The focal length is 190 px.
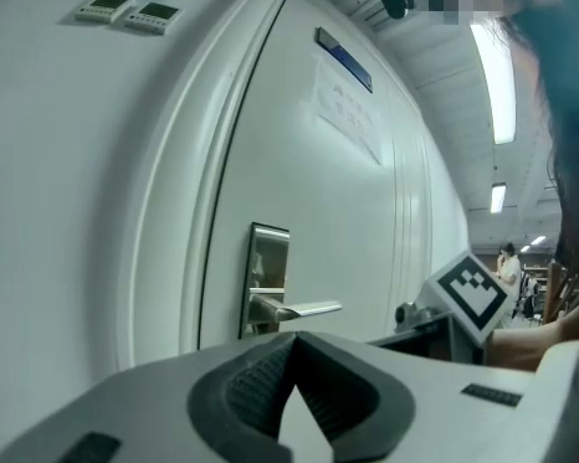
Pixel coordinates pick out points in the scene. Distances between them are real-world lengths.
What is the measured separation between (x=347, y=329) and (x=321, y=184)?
13.68 inches

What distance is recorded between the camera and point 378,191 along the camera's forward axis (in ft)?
1.69

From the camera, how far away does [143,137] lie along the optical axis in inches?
7.35

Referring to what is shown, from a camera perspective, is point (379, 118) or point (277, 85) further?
point (379, 118)

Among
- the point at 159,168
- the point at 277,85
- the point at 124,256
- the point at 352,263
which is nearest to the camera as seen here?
the point at 124,256

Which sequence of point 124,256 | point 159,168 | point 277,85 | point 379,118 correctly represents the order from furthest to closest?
point 379,118 → point 277,85 → point 159,168 → point 124,256

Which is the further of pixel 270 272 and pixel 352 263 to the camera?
pixel 352 263

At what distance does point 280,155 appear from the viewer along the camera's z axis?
32.7 cm

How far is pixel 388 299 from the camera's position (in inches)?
20.64

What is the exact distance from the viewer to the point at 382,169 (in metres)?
0.54

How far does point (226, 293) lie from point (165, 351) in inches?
4.64

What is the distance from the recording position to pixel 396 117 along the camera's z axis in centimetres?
66.8

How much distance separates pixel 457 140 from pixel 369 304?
2.21 m

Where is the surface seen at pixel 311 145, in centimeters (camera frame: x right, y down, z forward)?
(4.4, -17.9, 37.2)

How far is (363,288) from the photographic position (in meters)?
0.45

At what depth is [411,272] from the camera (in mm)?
640

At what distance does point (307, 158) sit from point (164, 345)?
39.5cm

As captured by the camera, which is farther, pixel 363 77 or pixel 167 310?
pixel 363 77

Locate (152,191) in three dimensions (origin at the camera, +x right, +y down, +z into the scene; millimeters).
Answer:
(-165, -50, 197)

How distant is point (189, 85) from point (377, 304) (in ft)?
2.11

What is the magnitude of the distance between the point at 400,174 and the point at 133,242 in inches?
30.32

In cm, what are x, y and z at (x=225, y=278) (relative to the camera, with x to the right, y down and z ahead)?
(-9.4, 6.8, 26.1)

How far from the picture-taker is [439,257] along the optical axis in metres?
0.91
